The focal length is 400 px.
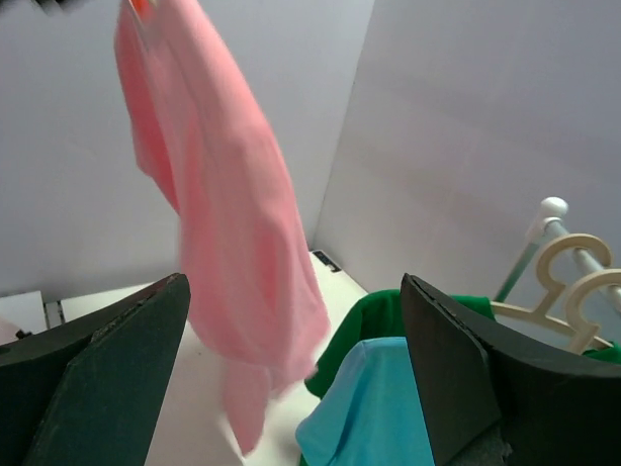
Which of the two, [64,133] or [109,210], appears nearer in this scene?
[64,133]

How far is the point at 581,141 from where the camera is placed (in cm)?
64.7

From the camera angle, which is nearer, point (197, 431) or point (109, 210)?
point (197, 431)

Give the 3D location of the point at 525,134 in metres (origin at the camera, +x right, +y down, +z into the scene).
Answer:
(0.390, -0.178, 0.714)

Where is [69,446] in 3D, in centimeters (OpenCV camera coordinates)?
(-4.8, 4.2, 7.6)

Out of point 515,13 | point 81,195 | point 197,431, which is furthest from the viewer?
point 81,195

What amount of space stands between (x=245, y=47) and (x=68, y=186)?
1.476ft

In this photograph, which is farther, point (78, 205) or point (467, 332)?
point (78, 205)

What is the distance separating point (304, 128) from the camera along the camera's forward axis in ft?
3.343

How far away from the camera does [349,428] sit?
0.496 m

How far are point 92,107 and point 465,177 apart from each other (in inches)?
28.86

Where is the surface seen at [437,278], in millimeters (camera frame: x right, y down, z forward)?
(290, 104, 902)

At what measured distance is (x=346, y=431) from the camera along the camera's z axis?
49.9 centimetres

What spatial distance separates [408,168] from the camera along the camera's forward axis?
3.056 feet

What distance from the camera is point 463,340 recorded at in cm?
9.1

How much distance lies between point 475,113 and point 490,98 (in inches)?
1.47

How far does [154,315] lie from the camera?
4.63 inches

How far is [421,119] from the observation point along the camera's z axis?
0.889 metres

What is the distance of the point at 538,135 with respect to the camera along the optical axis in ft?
2.289

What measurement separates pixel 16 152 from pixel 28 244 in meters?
0.188

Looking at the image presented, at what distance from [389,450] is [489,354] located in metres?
0.498

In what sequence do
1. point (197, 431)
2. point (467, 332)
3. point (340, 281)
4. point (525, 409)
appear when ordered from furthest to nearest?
point (340, 281)
point (197, 431)
point (467, 332)
point (525, 409)

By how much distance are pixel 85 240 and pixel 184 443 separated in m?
0.471
